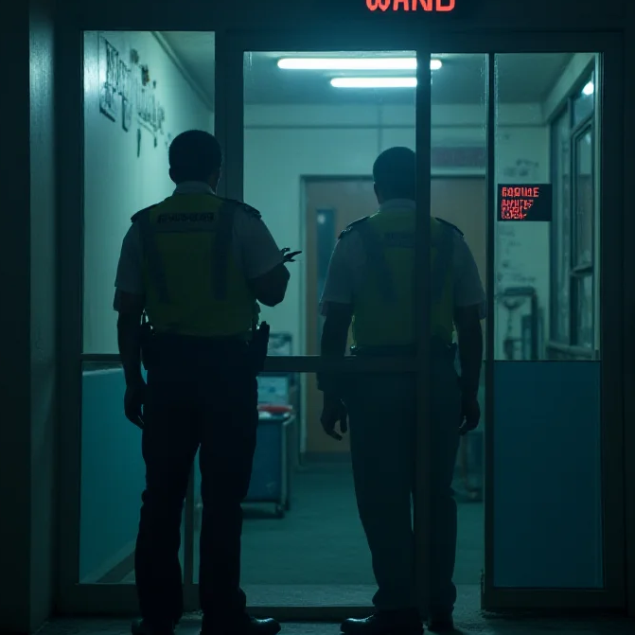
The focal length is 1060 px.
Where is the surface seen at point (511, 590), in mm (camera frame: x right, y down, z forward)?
(716, 1009, 3903)

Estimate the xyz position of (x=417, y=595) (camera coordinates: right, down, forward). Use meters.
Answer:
(0.35, 0.98, 3.75)

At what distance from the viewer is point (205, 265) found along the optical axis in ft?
10.8

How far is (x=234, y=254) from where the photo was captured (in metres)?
3.32

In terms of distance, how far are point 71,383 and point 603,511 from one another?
1997mm

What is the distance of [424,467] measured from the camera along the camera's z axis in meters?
3.76

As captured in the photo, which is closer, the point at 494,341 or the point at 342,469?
the point at 494,341

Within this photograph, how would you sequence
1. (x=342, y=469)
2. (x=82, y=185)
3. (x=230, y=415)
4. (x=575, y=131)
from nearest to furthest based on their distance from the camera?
(x=230, y=415) < (x=82, y=185) < (x=575, y=131) < (x=342, y=469)

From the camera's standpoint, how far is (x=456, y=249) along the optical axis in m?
3.74

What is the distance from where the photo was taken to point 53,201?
3.82 metres

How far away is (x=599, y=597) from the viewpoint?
12.7ft

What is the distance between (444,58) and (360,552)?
2335 mm

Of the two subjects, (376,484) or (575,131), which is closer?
(376,484)

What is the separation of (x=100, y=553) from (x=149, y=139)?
6.72ft

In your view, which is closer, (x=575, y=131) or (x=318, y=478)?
(x=575, y=131)

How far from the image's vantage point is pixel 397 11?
381 cm

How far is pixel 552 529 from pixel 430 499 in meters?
0.51

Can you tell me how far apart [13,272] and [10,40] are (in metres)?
0.77

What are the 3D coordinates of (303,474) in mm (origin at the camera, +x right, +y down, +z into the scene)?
(-93, 1037, 6995)

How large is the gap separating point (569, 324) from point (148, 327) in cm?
196

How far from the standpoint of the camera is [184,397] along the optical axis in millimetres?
3311

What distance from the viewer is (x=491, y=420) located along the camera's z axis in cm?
390

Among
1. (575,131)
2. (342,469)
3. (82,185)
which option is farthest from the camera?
(342,469)
